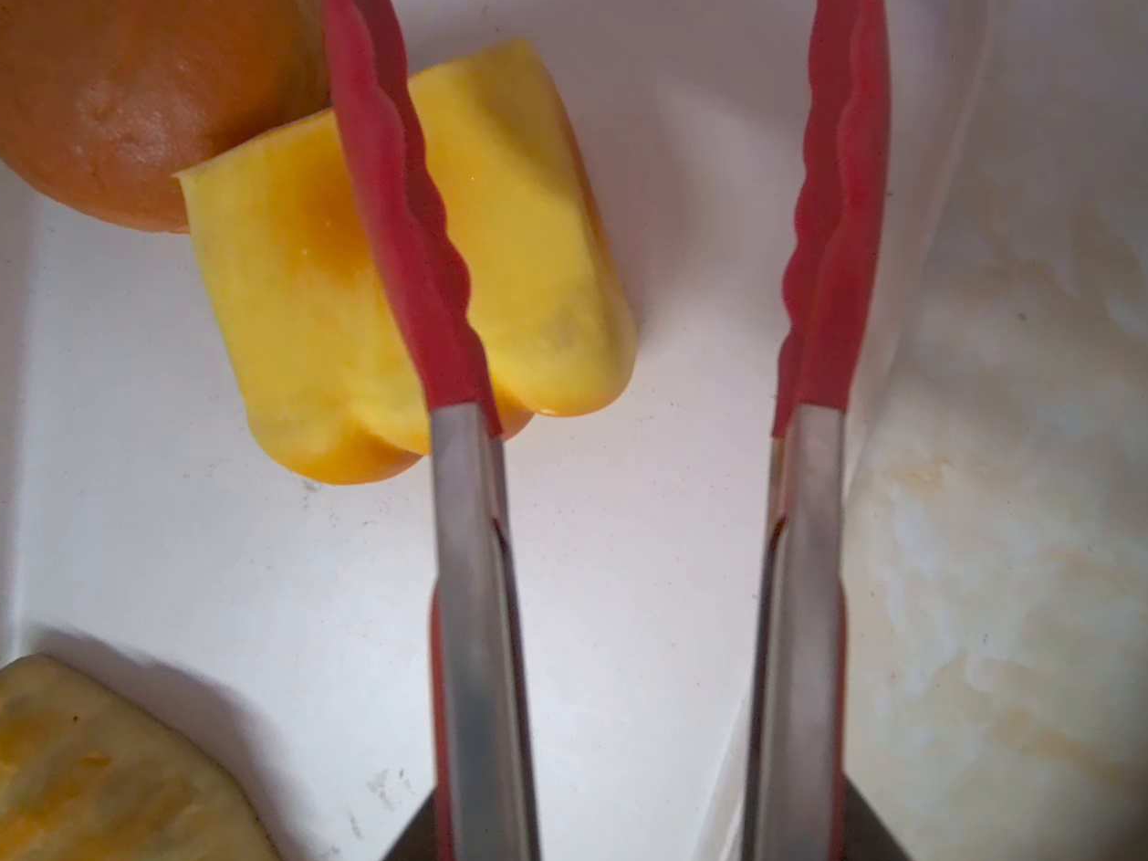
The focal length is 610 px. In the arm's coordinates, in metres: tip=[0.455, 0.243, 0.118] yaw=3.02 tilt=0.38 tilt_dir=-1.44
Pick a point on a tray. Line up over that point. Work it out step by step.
Tray: pixel (229, 587)
Spot straight below the gripper: (668, 585)
Offset right in the picture: about -0.151 m
Offset up in the picture: about -0.007 m
Picture right, in the arm's axes = (cos(yaw), sin(yaw)) = (cos(3.02), sin(3.02)) = (-0.993, 0.121)
Picture up, in the arm's axes = (-sin(yaw), cos(yaw)) = (-0.121, -0.993)
Move = offset right * picture right + offset up * picture up = -0.151 * (-0.993, 0.121) + (-0.007) * (-0.121, -0.993) = (0.151, -0.011) m
Goal = tip + move = (0.455, 0.243) + (0.151, -0.011) = (0.606, 0.232) m
Distance to move = sqrt(0.151^2 + (-0.011)^2) = 0.151 m
Already lined up (within 0.02 m)? 0.151 >= 0.02, so no
